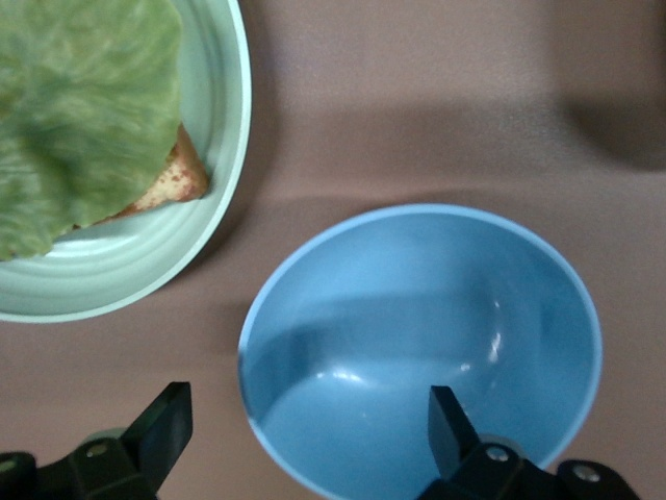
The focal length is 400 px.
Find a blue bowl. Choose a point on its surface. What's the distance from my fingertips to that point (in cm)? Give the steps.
Where the fingertips would meet: pixel (311, 407), depth ≈ 16.4 cm
Blue bowl: pixel (420, 350), depth ≈ 20.2 cm
Forward = object depth - fingertip depth = 20.2 - 16.4 = 3.8 cm
Right of the fingertips ≈ 5.3 cm
Down from the fingertips ≈ -1.4 cm
Straight-line distance = √(forward² + right² + down²) = √(3.8² + 5.3² + (-1.4)²) = 6.7 cm
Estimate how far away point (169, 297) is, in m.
0.203
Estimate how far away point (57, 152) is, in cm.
14.8
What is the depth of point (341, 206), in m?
0.189
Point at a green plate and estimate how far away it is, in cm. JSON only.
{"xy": [212, 208], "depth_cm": 16.7}
